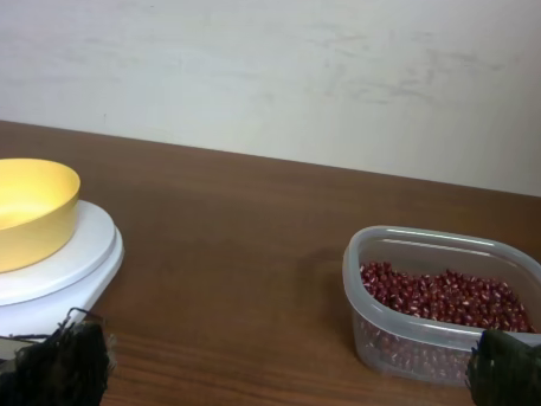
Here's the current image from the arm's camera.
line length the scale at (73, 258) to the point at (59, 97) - 42.1 centimetres
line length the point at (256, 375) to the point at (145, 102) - 47.9 centimetres
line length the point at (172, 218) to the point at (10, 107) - 41.8 centimetres
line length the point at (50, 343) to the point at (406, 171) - 59.1 centimetres
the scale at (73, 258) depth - 32.0 centimetres
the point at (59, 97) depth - 63.6 centimetres
